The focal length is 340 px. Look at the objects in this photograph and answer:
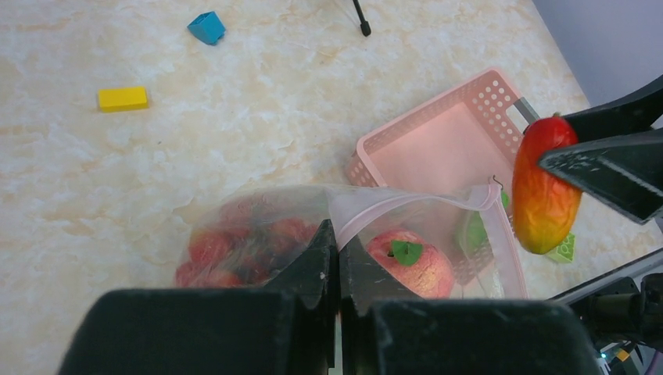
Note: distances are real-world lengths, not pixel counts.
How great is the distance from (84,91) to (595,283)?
774mm

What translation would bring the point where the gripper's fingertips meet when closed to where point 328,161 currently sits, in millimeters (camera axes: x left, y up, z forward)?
(11, 56, 319)

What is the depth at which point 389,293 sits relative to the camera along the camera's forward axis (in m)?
0.077

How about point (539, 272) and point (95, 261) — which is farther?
point (539, 272)

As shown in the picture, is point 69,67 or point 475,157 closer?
point 69,67

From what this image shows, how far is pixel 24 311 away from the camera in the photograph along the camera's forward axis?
319 millimetres

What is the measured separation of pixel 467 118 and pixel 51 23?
603 millimetres

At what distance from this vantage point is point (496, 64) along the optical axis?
25.32 inches

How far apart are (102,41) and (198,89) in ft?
0.435

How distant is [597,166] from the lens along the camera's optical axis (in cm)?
23.6

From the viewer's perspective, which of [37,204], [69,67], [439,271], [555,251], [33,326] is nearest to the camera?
[439,271]

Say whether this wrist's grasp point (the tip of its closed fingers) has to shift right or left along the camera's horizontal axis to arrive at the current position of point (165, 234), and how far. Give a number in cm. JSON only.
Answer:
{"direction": "left", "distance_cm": 19.2}

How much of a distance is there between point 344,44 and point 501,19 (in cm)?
38.2

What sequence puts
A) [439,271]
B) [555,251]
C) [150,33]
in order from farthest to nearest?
[555,251]
[150,33]
[439,271]

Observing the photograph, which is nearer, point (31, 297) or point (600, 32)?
point (31, 297)

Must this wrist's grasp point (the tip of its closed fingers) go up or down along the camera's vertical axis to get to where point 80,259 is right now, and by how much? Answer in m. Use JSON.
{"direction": "down", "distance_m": 0.055}

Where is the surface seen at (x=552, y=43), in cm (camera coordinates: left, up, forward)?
(-46.7, 31.3, 72.4)

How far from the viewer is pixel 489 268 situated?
213 millimetres

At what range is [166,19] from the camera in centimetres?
46.9

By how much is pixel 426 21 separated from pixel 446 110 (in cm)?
19.5

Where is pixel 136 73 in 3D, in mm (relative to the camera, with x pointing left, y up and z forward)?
(257, 146, 429)

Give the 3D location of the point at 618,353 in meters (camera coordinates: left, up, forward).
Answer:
(-0.419, -0.247, 0.498)

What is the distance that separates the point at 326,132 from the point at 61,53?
34.3 cm

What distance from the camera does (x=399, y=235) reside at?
21.5 centimetres

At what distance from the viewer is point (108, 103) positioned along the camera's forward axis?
15.56 inches

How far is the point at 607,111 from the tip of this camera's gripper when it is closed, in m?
0.260

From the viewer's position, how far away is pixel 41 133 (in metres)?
0.374
